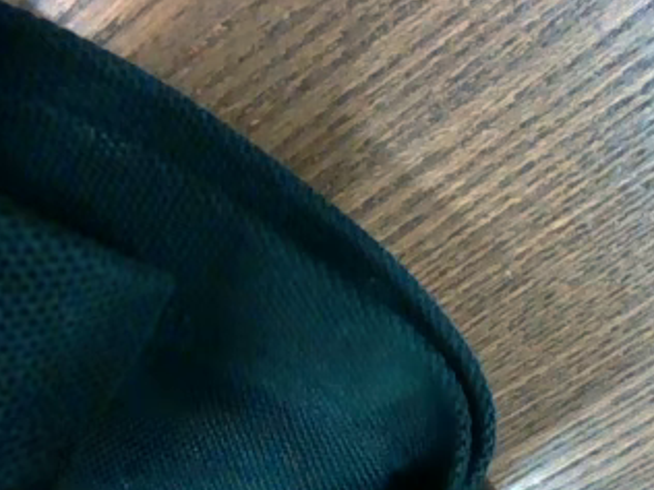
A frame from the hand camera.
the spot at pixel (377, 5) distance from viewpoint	7.9 centimeters.
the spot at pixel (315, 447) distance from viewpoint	9.8 centimeters.
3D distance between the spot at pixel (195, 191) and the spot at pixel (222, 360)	2.4 centimeters.
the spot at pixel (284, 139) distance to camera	8.5 centimeters.
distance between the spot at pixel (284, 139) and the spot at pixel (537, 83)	3.2 centimeters.
